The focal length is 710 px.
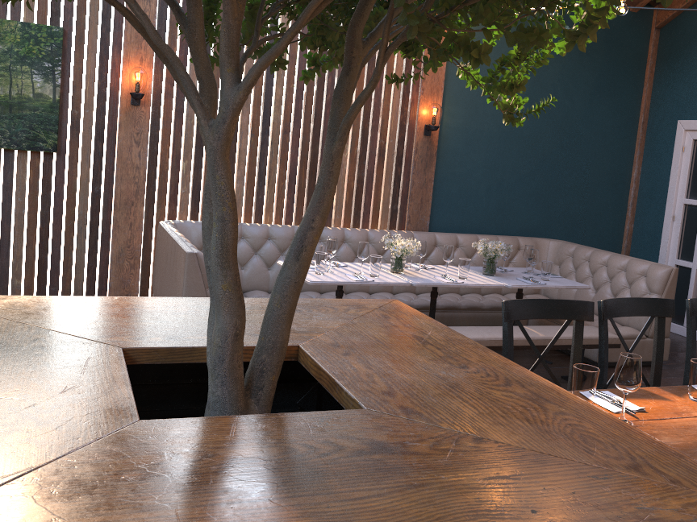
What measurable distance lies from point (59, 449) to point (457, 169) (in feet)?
20.2

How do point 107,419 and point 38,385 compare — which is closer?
point 107,419

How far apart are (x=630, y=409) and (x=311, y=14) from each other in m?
1.98

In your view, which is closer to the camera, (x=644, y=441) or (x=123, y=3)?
(x=644, y=441)

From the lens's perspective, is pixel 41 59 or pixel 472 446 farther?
pixel 41 59

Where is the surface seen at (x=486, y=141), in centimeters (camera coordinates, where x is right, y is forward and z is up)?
(140, 721, 122)

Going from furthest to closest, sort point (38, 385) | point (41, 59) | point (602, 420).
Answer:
point (41, 59) → point (602, 420) → point (38, 385)

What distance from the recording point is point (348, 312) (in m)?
2.67

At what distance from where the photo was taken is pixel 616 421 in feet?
5.86

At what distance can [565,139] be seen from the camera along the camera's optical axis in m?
7.56

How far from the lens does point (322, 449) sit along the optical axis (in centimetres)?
146

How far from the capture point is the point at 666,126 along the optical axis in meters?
7.61

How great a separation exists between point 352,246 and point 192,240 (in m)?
1.47

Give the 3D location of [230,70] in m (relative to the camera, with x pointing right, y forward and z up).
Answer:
(-0.26, 1.57, 0.43)

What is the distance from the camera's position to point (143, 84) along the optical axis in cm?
571

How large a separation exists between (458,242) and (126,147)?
3.24 metres

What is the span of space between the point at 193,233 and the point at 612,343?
3.46m

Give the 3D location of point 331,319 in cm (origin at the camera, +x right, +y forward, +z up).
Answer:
(-6, 253, -21)

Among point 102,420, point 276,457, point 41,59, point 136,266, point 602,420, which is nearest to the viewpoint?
point 276,457

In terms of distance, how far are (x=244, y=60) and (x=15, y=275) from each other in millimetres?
4528

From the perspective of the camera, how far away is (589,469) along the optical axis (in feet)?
4.90

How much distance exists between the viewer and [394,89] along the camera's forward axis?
22.0ft

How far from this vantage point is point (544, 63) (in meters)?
2.44
